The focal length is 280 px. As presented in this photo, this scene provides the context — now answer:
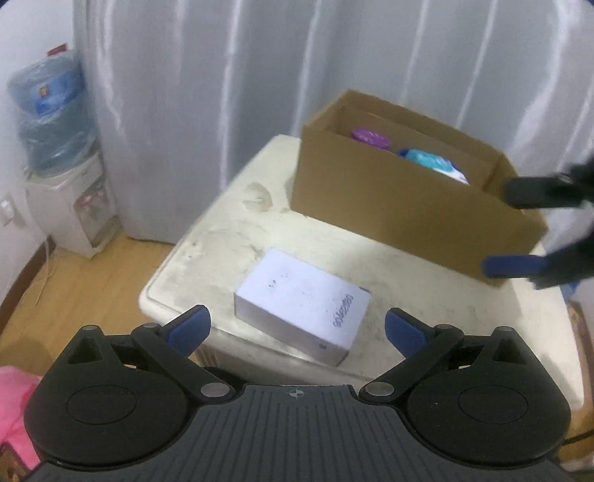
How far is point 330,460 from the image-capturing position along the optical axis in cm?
4.0

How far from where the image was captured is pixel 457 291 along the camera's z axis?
0.264 m

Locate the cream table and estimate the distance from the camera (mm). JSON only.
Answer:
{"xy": [229, 237], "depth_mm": 278}

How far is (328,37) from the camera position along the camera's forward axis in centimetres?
39.4

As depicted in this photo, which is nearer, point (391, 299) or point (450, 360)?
point (450, 360)

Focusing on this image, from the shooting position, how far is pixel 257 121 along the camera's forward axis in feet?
1.648

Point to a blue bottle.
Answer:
[55, 148]

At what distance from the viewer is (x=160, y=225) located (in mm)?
717

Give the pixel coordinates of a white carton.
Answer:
(302,304)

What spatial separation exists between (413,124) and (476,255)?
0.228 m

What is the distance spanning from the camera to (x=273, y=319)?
199mm

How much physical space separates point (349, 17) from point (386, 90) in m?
0.158

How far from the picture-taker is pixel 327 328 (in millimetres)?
191

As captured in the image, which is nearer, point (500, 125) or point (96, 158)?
point (500, 125)

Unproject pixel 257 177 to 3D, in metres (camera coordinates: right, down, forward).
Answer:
(-0.047, -0.094, 0.362)

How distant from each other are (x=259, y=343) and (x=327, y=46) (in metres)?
0.499

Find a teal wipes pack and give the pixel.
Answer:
(430, 162)

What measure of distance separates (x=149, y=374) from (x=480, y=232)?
0.287 metres

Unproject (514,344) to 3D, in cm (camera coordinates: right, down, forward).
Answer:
(7.7, 3.4, 6.8)

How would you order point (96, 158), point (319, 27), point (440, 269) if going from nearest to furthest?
point (440, 269) → point (319, 27) → point (96, 158)

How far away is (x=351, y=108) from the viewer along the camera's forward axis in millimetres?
384

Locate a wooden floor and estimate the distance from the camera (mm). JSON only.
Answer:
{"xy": [85, 274], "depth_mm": 806}

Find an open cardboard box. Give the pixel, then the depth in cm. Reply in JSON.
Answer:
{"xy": [408, 207], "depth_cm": 24.7}
